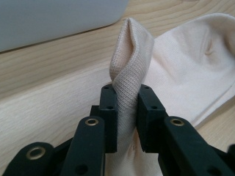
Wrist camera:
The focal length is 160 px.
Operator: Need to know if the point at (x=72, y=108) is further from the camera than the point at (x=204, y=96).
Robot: nope
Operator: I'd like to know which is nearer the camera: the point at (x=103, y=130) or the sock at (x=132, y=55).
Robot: the point at (x=103, y=130)
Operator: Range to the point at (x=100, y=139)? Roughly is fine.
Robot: about 6cm
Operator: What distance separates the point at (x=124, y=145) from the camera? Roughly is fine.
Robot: about 9cm
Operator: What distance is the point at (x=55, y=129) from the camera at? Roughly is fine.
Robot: about 12cm
